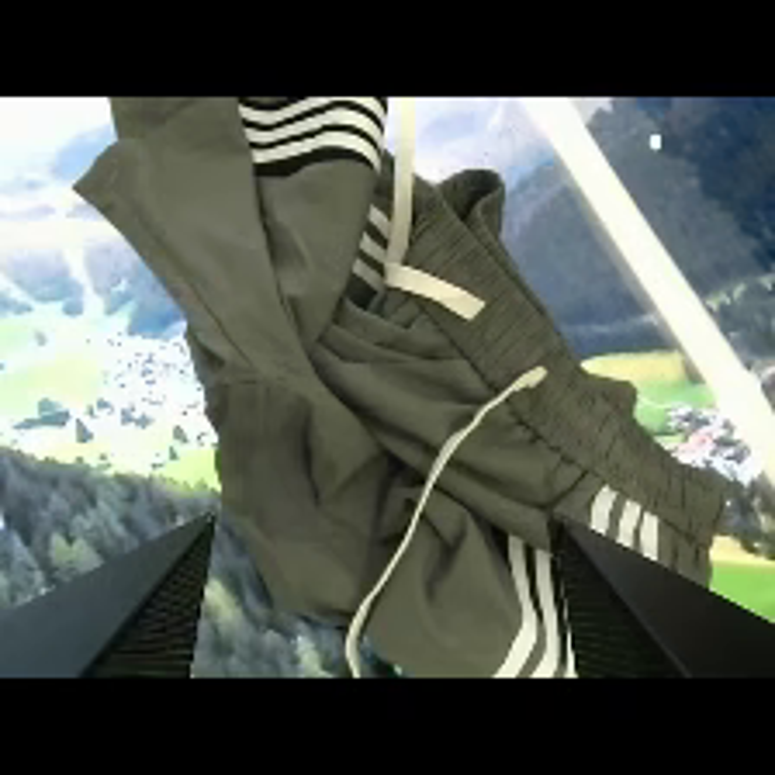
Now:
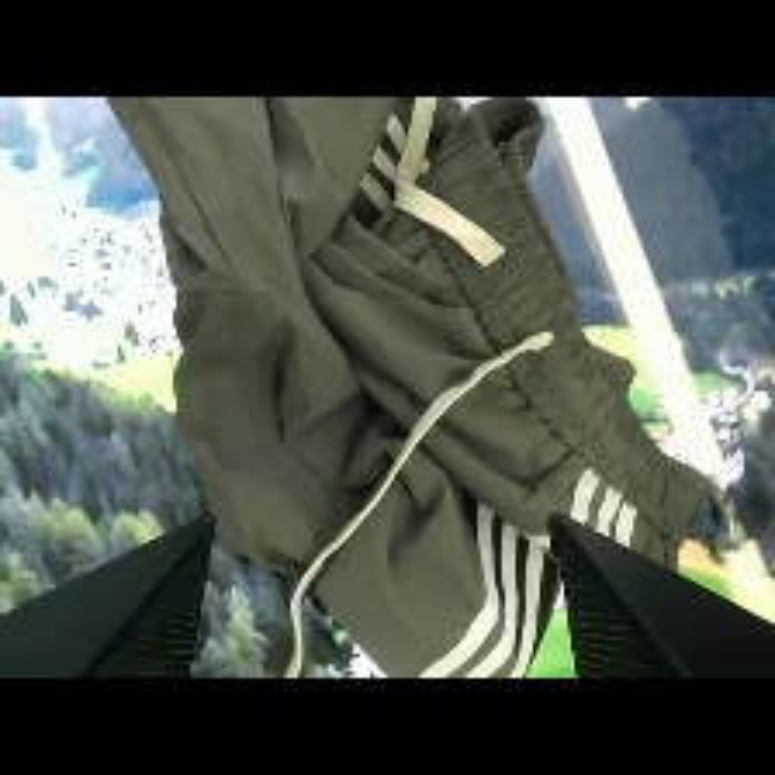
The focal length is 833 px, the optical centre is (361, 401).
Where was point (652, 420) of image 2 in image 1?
[665, 433]
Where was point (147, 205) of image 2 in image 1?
[177, 326]
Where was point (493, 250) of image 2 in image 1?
[474, 305]
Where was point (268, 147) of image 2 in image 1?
[264, 255]
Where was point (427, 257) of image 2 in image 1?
[416, 322]
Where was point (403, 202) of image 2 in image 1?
[391, 279]
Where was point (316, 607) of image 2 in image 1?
[373, 646]
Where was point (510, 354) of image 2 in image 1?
[505, 392]
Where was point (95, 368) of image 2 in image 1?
[153, 468]
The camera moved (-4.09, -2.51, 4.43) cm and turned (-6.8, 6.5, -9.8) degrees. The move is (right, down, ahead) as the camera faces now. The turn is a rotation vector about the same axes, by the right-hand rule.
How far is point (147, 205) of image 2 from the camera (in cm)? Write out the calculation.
Same point in image 1: (177, 326)
Lens distortion: small
Without the rotation = (177, 326) rotated by (6.8, -6.5, 9.8) degrees = (96, 181)
Shift in x = 96 − 147 = -51 px
Pixels from centre = 96 − 361 = -265 px
Depth = (focal length × move right − pixels from centre × move ahead) ÷ shift = (833 × (-4.09) − (-265) × 4.43) ÷ (-51) = (-3406.97 − (-1173.95)) ÷ (-51) = -2233.02 ÷ (-51) = 43.8 cm
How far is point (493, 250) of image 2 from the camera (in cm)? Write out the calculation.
Same point in image 1: (474, 305)
Lens distortion: small
Without the rotation = (474, 305) rotated by (6.8, -6.5, 9.8) degrees = (404, 218)
Shift in x = 404 − 493 = -89 px
Pixels from centre = 404 − 361 = 43 px
Depth = (focal length × move right − pixels from centre × move ahead) ÷ shift = (833 × (-4.09) − 43 × 4.43) ÷ (-89) = (-3406.97 − 190.49) ÷ (-89) = -3597.46 ÷ (-89) = 40.4 cm
